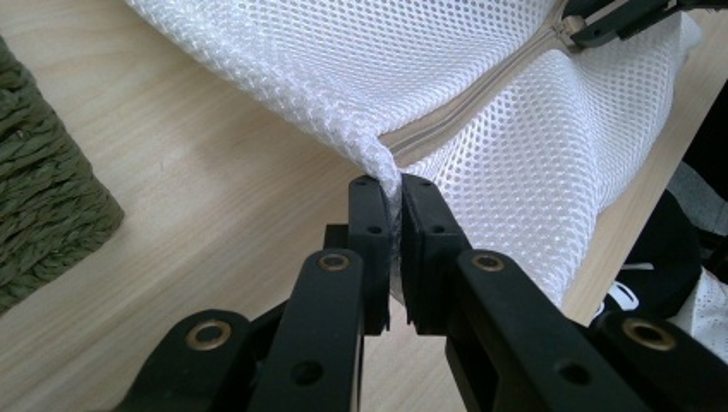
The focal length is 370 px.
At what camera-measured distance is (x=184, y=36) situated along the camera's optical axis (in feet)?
0.427

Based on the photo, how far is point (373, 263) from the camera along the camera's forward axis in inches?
3.28

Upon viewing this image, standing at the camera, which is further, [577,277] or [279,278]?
[577,277]

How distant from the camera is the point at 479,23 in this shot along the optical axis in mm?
202

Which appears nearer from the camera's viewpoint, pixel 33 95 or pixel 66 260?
pixel 33 95

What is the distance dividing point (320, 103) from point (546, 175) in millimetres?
103

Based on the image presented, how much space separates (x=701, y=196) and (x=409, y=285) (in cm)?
179.1

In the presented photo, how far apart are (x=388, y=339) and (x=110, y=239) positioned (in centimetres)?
11.5

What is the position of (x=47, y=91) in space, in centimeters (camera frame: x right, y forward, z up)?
(-12.5, 14.6, 4.5)

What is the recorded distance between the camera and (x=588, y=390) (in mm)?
47

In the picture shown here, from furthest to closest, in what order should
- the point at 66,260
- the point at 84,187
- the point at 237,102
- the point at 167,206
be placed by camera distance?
the point at 237,102 → the point at 167,206 → the point at 66,260 → the point at 84,187

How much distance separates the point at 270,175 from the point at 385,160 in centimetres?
7.6

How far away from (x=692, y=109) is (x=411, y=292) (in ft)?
1.161

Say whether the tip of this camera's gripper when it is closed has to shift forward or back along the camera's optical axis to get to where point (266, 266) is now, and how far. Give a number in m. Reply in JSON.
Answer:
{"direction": "forward", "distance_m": 0.040}

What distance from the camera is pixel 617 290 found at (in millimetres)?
234

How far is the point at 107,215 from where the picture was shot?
0.403 feet

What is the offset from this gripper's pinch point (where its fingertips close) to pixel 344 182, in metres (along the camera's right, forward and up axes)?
(-0.019, 0.064, 0.013)

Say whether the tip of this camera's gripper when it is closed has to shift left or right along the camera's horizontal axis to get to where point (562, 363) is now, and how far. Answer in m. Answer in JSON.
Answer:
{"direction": "right", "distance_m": 0.017}

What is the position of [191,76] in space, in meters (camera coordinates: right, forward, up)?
(-0.078, 0.167, 0.059)

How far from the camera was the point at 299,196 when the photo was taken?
0.166m

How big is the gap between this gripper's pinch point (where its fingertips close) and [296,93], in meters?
0.047

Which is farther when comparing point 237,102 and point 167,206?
point 237,102

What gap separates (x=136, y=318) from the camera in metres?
0.131

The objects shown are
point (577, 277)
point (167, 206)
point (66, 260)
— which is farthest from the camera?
point (577, 277)

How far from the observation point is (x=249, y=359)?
0.062m

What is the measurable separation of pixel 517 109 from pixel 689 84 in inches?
9.87

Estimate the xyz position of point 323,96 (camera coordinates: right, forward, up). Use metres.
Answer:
(-0.012, 0.111, 0.033)
